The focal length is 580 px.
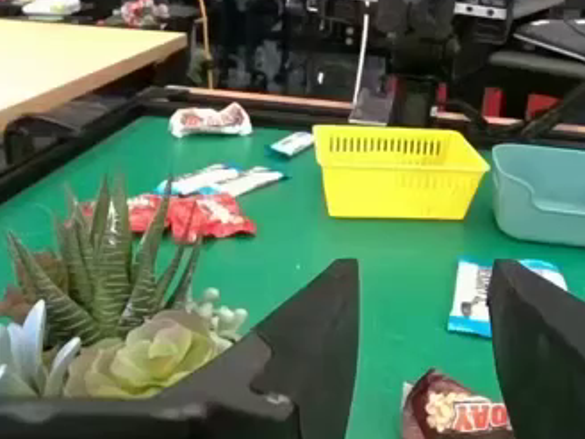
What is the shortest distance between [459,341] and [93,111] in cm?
54.6

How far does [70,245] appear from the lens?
0.25 metres

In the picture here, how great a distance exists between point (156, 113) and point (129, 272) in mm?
548

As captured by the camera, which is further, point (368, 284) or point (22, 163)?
point (22, 163)

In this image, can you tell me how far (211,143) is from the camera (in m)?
0.68

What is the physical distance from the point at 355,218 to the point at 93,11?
1.87m

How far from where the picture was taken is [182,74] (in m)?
2.39

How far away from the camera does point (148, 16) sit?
200.3 centimetres

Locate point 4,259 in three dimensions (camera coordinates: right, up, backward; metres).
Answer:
(-0.207, -0.028, -0.443)

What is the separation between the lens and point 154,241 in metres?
0.26

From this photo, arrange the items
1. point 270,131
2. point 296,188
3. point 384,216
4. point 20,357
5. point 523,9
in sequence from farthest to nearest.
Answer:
point 523,9 → point 270,131 → point 296,188 → point 384,216 → point 20,357

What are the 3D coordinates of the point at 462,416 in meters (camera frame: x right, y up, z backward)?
(0.085, -0.098, -0.285)

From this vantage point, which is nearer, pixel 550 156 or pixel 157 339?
pixel 157 339

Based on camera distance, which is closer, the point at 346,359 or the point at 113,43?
the point at 346,359

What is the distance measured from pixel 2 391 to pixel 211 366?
169 millimetres

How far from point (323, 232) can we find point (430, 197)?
0.10 metres

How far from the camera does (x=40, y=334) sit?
21.6 centimetres

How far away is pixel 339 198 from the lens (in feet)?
1.66

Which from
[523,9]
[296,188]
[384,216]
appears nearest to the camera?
[384,216]

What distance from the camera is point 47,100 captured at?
795 millimetres

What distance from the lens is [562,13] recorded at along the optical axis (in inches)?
48.84

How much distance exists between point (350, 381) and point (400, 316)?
0.30 metres

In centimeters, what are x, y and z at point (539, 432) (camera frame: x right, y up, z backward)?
(3.5, -3.0, -7.9)
